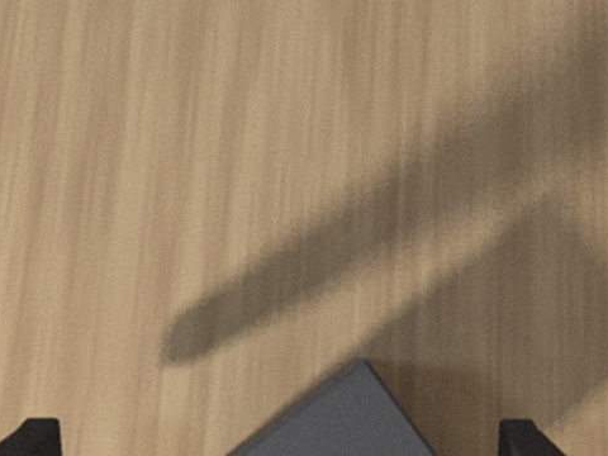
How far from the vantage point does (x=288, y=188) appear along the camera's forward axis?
16.8 centimetres

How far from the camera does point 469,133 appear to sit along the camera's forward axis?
0.555 ft

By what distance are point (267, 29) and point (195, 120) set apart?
30 mm

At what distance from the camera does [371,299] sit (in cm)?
16.2

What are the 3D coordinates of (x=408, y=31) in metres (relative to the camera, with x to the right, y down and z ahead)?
(0.027, -0.050, 0.174)

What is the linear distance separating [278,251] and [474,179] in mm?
51

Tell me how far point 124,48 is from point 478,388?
0.120 m

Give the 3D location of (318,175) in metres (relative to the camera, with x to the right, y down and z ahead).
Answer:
(0.004, -0.013, 0.168)

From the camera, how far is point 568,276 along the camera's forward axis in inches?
6.37

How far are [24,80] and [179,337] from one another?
0.247ft

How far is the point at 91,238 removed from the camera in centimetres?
16.7

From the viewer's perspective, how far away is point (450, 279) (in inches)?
6.40

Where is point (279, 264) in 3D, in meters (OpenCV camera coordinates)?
(-0.006, 0.009, 0.164)

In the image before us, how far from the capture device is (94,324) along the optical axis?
0.163 meters

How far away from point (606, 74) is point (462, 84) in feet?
0.121

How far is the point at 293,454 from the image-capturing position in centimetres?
11.9

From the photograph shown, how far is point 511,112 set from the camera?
170mm
